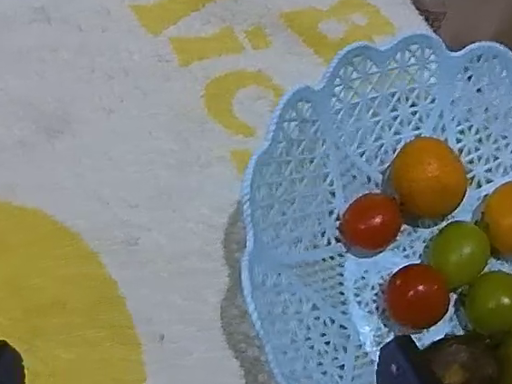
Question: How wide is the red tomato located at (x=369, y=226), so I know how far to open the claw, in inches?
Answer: roughly 1.1 in

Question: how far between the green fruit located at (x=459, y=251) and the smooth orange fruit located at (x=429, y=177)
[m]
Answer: roughly 0.035 m

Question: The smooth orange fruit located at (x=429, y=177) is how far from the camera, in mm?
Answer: roughly 233 mm

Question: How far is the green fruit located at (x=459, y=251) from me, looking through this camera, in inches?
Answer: roughly 8.8 in

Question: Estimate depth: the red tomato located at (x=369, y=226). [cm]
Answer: roughly 23.5 cm

